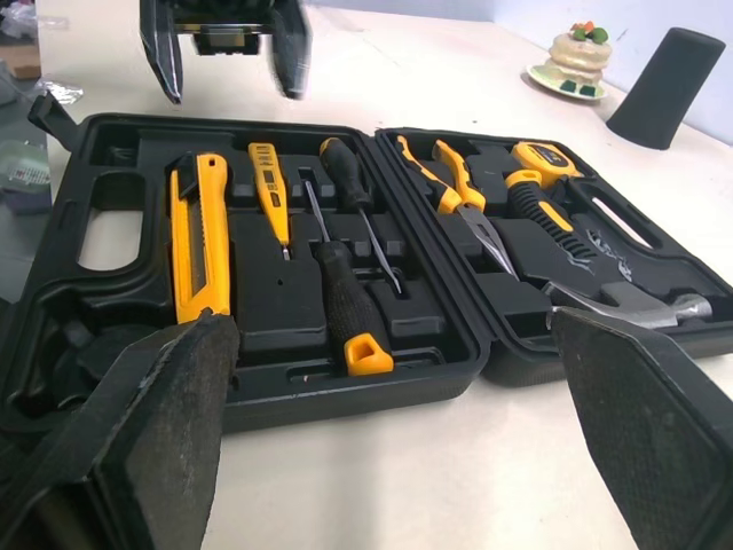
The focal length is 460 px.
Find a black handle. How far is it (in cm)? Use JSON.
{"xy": [339, 163], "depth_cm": 31.5}
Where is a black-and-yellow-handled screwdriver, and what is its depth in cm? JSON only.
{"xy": [355, 321], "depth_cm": 21.3}
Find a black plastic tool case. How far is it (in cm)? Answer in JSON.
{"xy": [462, 309], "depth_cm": 23.1}
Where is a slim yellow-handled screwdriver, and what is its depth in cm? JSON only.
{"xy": [268, 177], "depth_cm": 29.5}
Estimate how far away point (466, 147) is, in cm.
39.2
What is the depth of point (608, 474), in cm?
7.9
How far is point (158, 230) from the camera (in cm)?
22.7
